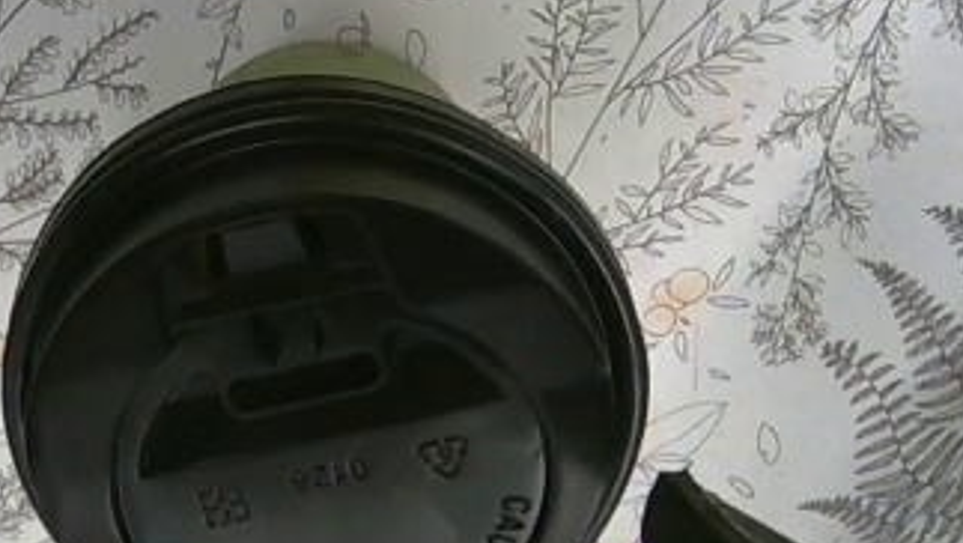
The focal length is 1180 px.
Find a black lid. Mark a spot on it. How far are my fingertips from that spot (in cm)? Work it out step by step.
Where the fingertips would meet: at (315, 507), depth: about 14.9 cm
Black lid: at (320, 380), depth: about 14.6 cm
Forward = object depth - fingertip depth = 14.6 - 14.9 = -0.3 cm
Right of the fingertips: about 0.1 cm
Down from the fingertips: about -1.6 cm
Straight-line distance = sqrt(forward^2 + right^2 + down^2) = sqrt((-0.3)^2 + 0.1^2 + (-1.6)^2) = 1.6 cm
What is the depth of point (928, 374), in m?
0.282
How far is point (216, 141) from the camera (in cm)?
14.7
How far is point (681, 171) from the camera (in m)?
0.260
